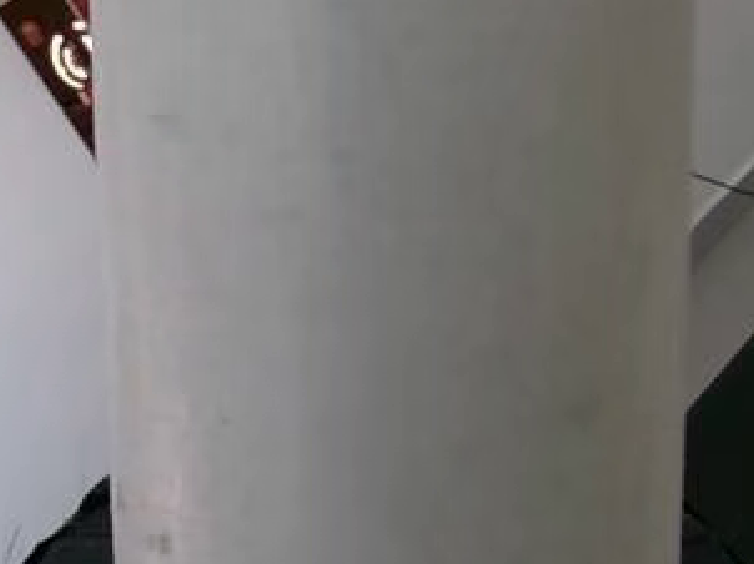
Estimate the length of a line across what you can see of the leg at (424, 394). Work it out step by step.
Real size ≈ 3.4 cm
Endpoints: (111, 394), (682, 394)
Apparent size = 682 - 111 = 571 px
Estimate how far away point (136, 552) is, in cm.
6.0
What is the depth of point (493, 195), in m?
0.05
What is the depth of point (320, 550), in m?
0.05
